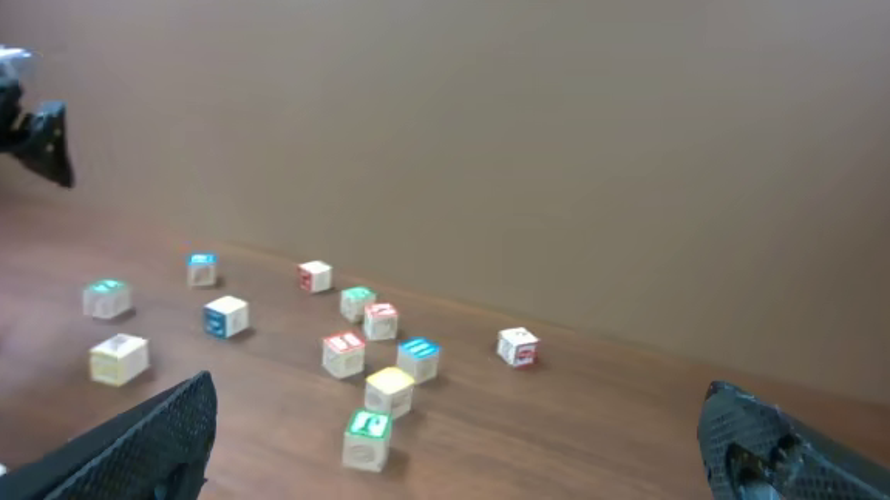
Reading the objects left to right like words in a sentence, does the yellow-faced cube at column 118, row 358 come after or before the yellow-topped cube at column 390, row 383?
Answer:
before
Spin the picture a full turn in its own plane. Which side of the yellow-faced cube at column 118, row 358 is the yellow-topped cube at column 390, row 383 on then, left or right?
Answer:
right
